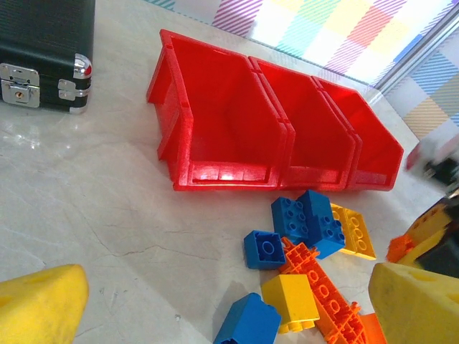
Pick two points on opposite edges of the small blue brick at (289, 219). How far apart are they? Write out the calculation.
Actual span ≈ 3.7 cm
Edges: (273, 223), (305, 217)
Span in the image = √((305 − 273)² + (223 − 217)²) = 33 px
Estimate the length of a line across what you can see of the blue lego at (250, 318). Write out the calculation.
Actual span ≈ 4.4 cm
Edges: (225, 318), (280, 318)
Span in the image = 280 − 225 = 55 px
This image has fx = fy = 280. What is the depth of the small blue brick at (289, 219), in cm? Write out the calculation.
Distance from the camera = focal length × actual span / span in the image = 280 × 3.7 / 33 = 31.4 cm
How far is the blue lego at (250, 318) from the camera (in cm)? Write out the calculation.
Distance from the camera = focal length × actual span / span in the image = 280 × 4.4 / 55 = 22.4 cm
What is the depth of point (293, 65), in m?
0.679
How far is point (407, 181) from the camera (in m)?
0.557
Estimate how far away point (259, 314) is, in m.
0.217
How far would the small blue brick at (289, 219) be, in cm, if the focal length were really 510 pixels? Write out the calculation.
Distance from the camera = focal length × actual span / span in the image = 510 × 3.7 / 33 = 57.2 cm
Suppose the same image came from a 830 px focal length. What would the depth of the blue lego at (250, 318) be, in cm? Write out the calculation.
Distance from the camera = focal length × actual span / span in the image = 830 × 4.4 / 55 = 66.4 cm
